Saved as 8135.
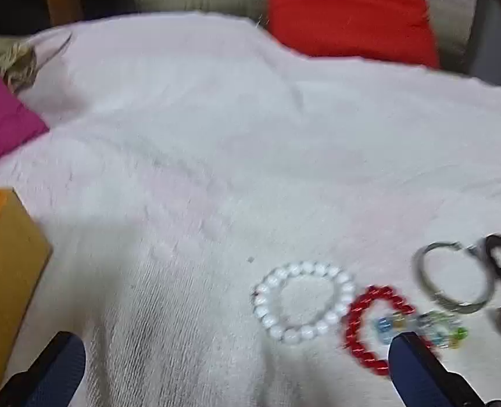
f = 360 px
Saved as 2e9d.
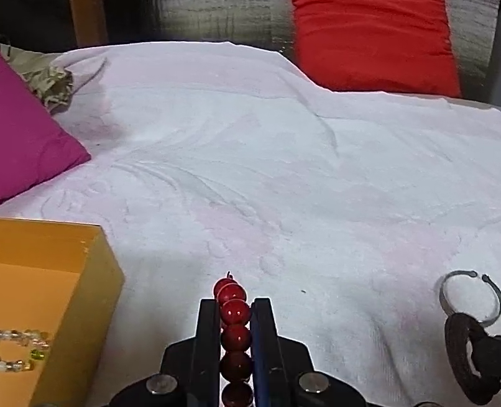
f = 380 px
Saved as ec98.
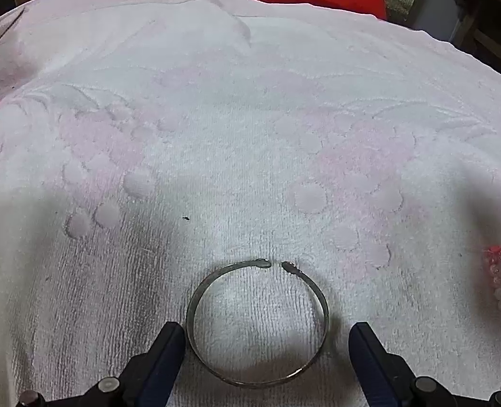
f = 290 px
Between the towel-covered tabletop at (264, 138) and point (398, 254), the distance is 0.106 m.
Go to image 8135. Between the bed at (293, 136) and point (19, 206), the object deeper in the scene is the bed at (293, 136).
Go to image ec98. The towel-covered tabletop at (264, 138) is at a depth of 0.184 m.
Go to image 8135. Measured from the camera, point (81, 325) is 0.197 m away.
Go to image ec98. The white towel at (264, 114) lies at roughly 0.198 m from the camera.
